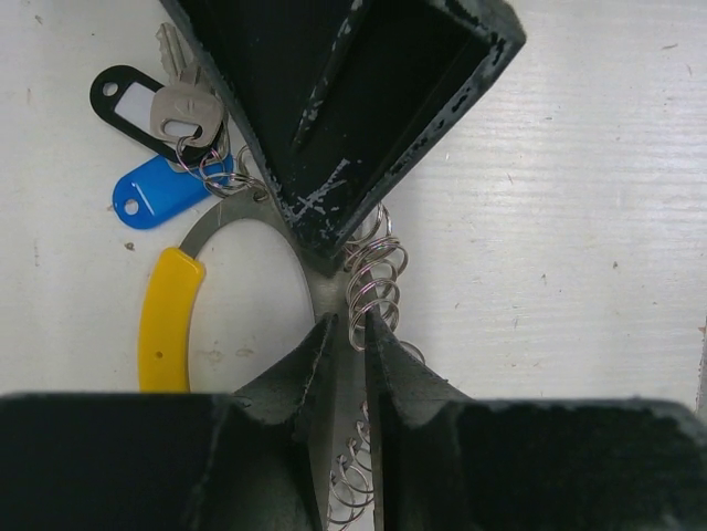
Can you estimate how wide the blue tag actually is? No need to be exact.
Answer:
2 cm.
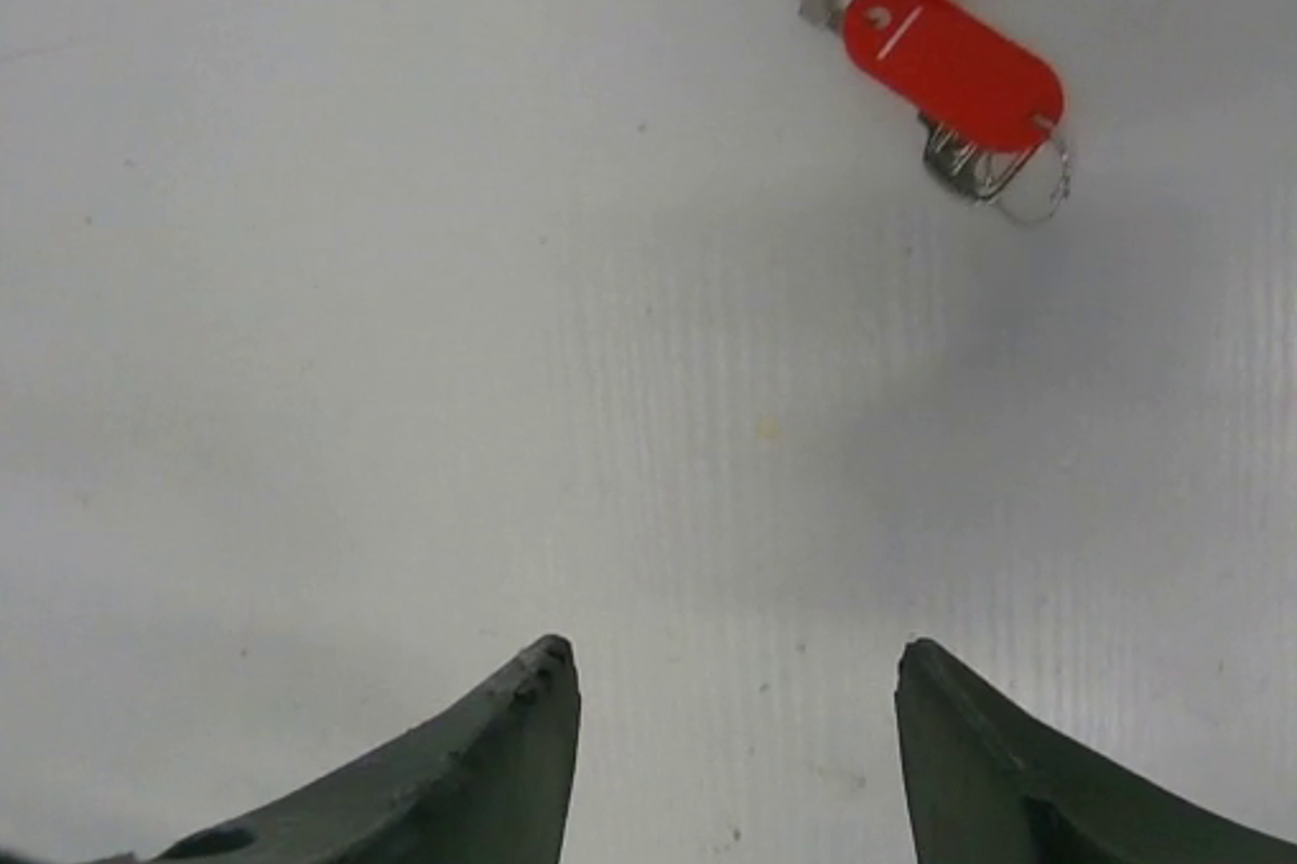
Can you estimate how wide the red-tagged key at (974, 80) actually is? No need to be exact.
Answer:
2 cm.
